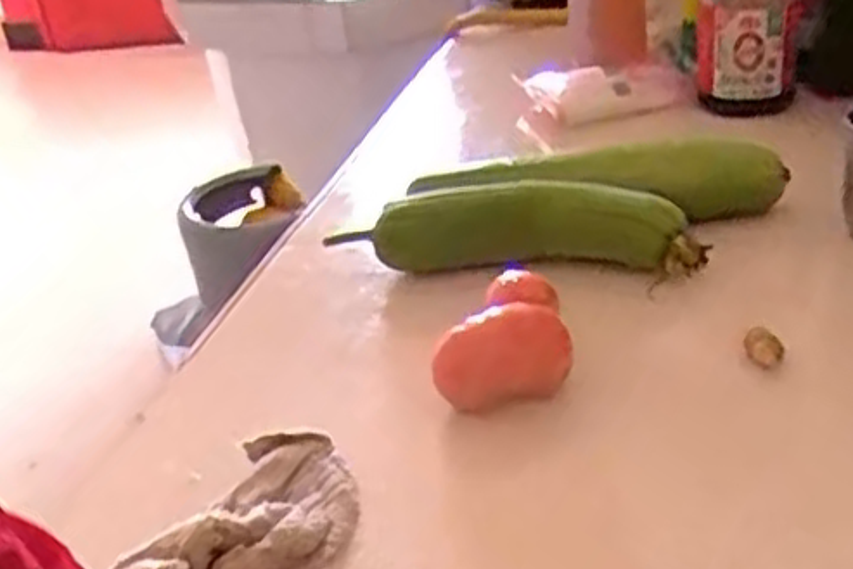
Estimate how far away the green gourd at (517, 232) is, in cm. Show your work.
Edges: (323, 245), (699, 242)
Actual size ≈ 33.8 cm
Apparent size = sqrt((699 - 323)^2 + (245 - 242)^2) = 376 px
Focal length ≈ 1050 px
Depth = focal length * actual size / apparent size = 1050 * 33.8 / 376 = 94.4 cm
